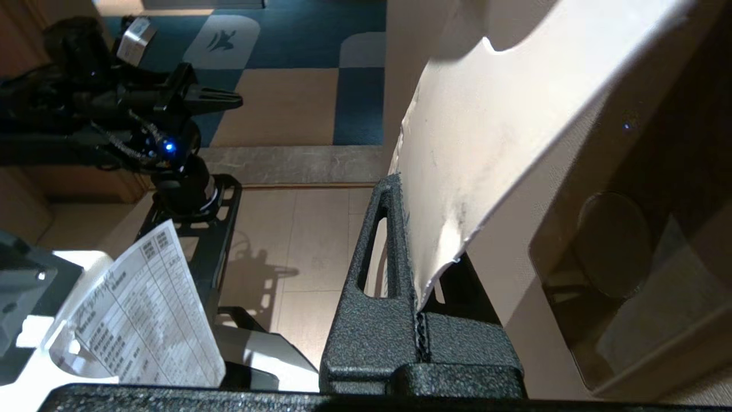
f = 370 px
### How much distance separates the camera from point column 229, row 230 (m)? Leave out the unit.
0.62

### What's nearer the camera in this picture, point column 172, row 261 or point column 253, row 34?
point column 172, row 261

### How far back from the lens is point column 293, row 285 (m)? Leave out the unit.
1.14

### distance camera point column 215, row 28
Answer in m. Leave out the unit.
2.52

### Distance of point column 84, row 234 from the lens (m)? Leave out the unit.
1.31

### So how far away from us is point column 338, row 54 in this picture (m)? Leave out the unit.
2.17

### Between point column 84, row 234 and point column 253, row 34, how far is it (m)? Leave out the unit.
1.68

